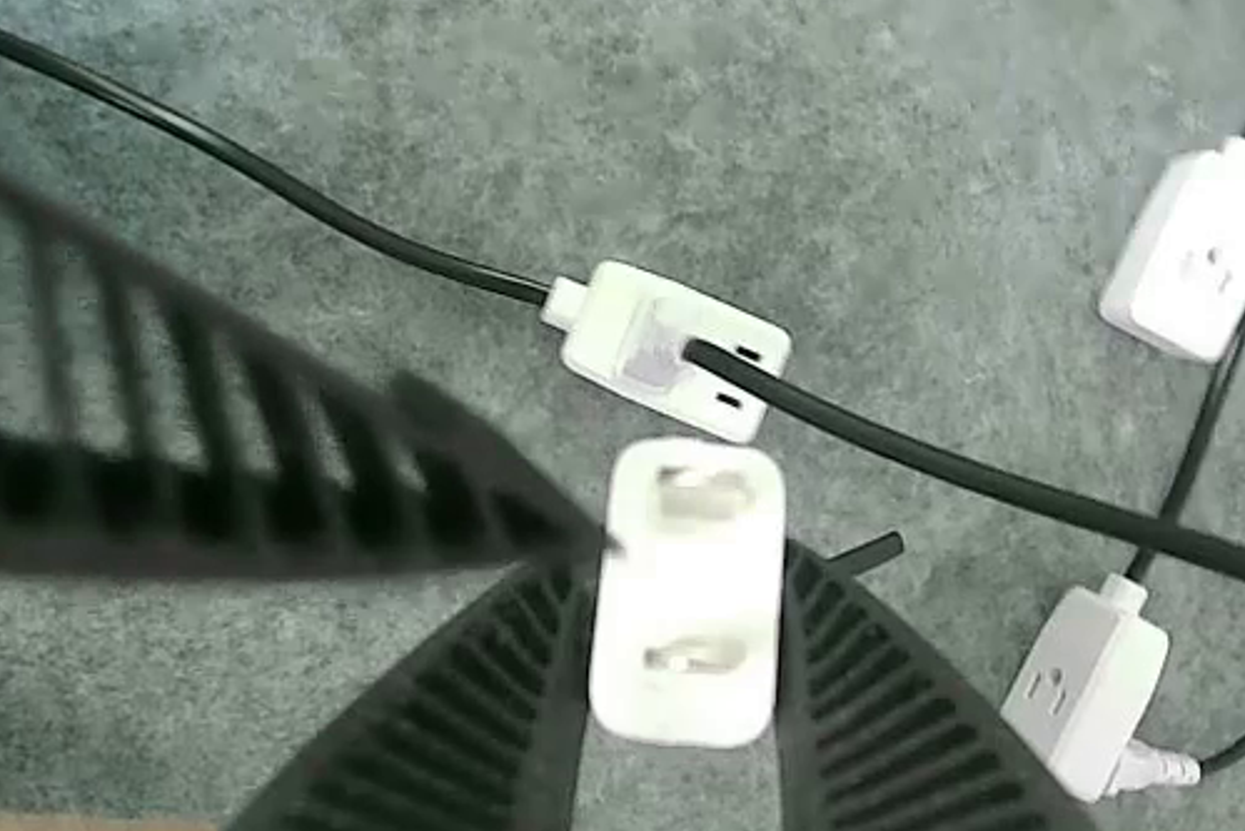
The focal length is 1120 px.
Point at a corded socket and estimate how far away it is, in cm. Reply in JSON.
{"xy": [1076, 702], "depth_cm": 29.0}
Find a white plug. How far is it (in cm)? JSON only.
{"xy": [1193, 260], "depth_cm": 29.4}
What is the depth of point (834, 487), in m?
0.295
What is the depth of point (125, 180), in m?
0.249
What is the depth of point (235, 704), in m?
0.267
